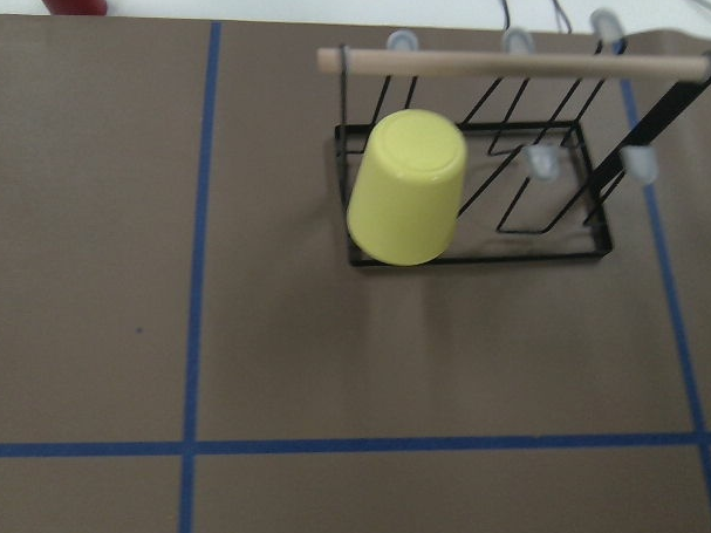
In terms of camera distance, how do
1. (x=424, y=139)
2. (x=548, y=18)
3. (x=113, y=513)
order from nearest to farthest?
(x=424, y=139) < (x=113, y=513) < (x=548, y=18)

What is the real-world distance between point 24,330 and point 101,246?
0.089 metres

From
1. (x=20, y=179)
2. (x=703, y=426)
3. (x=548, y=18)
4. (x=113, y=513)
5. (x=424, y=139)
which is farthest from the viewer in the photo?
(x=548, y=18)

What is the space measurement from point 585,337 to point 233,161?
0.343 metres

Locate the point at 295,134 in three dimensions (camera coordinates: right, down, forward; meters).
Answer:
(-0.055, -0.122, 0.504)

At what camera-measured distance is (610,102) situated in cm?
53.5

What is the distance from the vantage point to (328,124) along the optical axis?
50.8 cm

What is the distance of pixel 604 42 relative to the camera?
1.164ft

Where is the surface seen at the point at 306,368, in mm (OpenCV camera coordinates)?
(-40, 82, 438)

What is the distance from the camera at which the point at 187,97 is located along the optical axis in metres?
0.510

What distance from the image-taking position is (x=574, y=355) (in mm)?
453

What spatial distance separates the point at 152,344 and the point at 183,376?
0.036 m

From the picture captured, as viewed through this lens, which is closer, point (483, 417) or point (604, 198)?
point (483, 417)

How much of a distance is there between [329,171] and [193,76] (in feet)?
0.532

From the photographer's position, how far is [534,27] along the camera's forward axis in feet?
2.195

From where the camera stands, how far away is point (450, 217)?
346mm

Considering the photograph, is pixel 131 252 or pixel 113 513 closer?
pixel 113 513

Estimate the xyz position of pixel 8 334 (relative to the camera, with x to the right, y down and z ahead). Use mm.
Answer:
(-277, 54, 434)

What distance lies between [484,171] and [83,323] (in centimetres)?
36.9

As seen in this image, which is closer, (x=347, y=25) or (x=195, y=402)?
(x=195, y=402)

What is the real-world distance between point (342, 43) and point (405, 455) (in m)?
0.388

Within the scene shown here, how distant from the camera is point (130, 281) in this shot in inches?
17.80

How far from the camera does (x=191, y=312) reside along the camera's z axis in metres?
0.447
